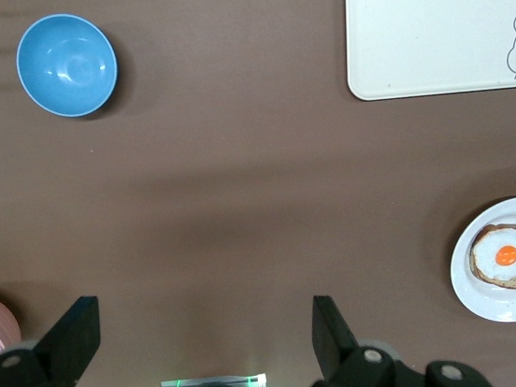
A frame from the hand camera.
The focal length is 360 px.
If a printed copy of the photo were rotated by 180 degrees twice, where would the plate seen at (495, 303) be, left or right? Format: JSON
=> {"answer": "right"}
Looking at this photo's reflection in a mirror, which side of the picture is the plate seen at (495, 303) on, right or left? Format: JSON
=> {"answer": "left"}
